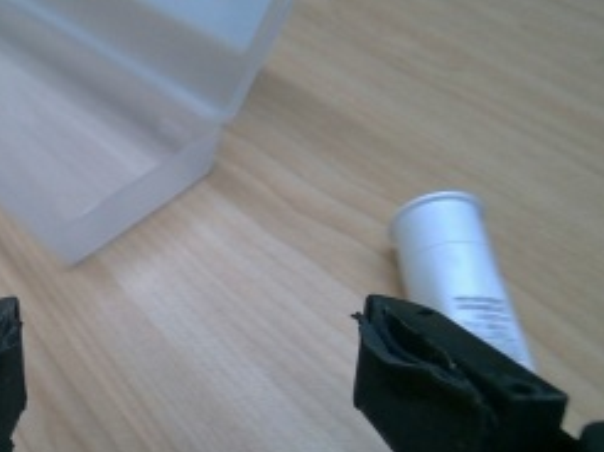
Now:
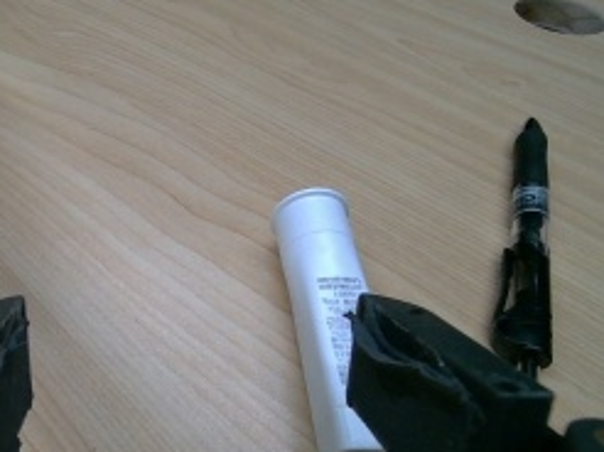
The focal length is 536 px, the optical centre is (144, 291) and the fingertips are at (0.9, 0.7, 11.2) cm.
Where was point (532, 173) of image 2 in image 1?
out of view
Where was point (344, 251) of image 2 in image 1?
[485, 267]
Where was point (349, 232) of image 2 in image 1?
[488, 244]
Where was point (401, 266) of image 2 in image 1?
[533, 285]
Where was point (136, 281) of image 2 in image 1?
[235, 281]
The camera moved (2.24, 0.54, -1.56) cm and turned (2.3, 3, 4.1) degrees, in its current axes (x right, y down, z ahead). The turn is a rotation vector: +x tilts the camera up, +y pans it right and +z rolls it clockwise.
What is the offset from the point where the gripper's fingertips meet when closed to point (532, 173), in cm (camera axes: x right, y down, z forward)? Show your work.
Same point in image 1: out of view, so can't triangulate
Depth by eye ≈ 21.0 cm
Right of the camera ≈ 15.4 cm
Down from the camera ≈ -4.7 cm
From the fingertips = (right, down, depth) - fingertips = (15.4, -4.7, 21.0) - (0.9, 0.7, 11.2) = (14.5, -5.4, 9.8) cm
Between the fingers? no
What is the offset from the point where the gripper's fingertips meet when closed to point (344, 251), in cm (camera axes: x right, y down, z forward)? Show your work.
Same point in image 1: (485, 267)
Lens distortion: small
With the camera's turn undone = (485, 267) rotated by (-2.3, -3, -4.1) degrees = (445, 266)
Disparity in x = 445 - 344 = 101 px
Pixels from centre = 445 - 144 = 301 px
Depth = (focal length * move right - pixels from centre * move ahead) / disparity = (536 * 2.24 - 301 * (-1.56)) / 101 = (1200.64 - (-469.56)) / 101 = 1670.2 / 101 = 16.5 cm
Right of the camera = (x - centre x) * depth / focal length = (344 - 144) * 16.5 / 536 = 6.2 cm
Down from the camera = (y - centre y) * depth / focal length = (251 - 291) * 16.5 / 536 = -1.2 cm
From the fingertips = (right, down, depth) - fingertips = (6.2, -1.2, 16.5) - (0.9, 0.7, 11.2) = (5.3, -1.9, 5.3) cm
Between the fingers? no
